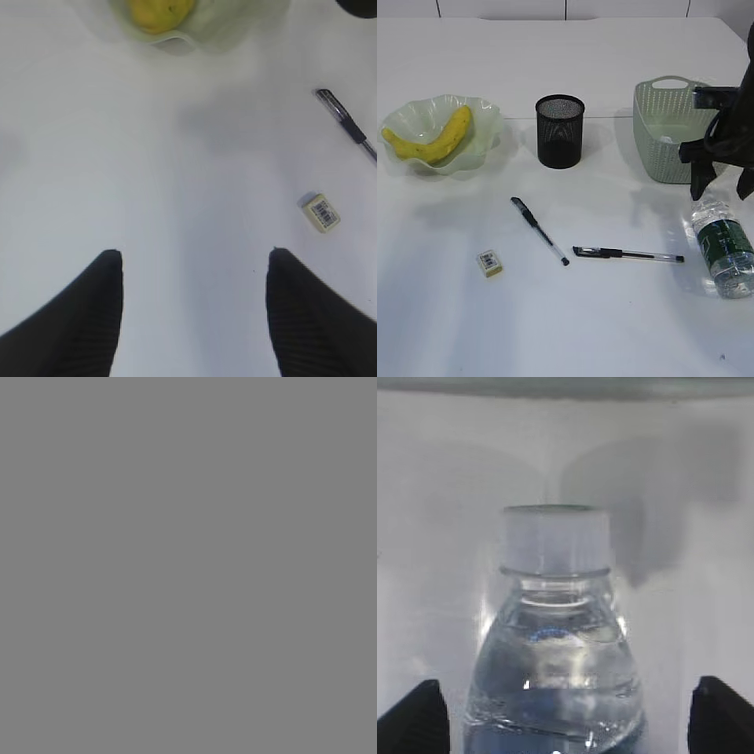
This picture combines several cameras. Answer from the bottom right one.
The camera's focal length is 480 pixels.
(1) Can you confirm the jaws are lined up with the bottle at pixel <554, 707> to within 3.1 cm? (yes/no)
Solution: Yes
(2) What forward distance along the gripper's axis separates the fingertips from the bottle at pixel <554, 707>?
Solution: The fingertips would draw level with the bottle at pixel <554, 707> after a forward move of 1 cm.
